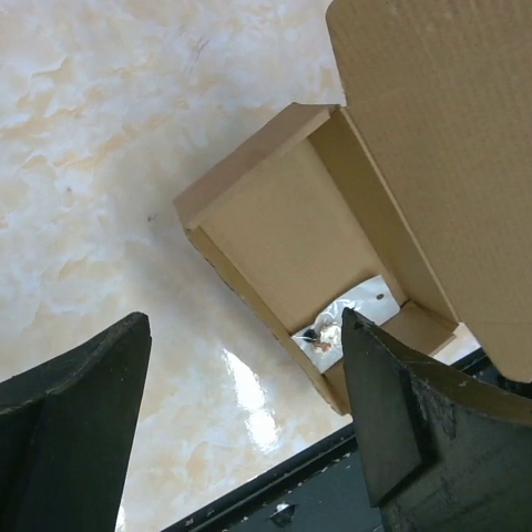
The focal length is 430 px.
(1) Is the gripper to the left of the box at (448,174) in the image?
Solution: Yes
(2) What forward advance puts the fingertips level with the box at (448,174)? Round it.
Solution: The box at (448,174): 9 centimetres.
